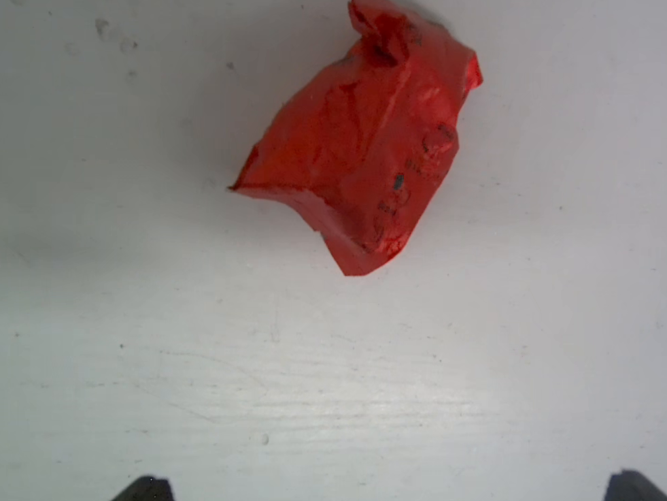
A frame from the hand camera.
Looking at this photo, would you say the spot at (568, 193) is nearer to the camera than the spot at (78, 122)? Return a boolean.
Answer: false
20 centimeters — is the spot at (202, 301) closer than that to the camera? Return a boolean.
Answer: true
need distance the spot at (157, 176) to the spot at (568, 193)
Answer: 15.0 centimeters
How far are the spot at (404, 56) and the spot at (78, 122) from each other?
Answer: 9.8 centimeters
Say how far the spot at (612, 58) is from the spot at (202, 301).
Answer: 17.5 centimeters
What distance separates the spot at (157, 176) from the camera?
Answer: 15.1 centimeters
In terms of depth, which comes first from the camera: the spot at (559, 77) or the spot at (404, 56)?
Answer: the spot at (404, 56)
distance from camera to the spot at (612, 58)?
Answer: 16.4 centimeters
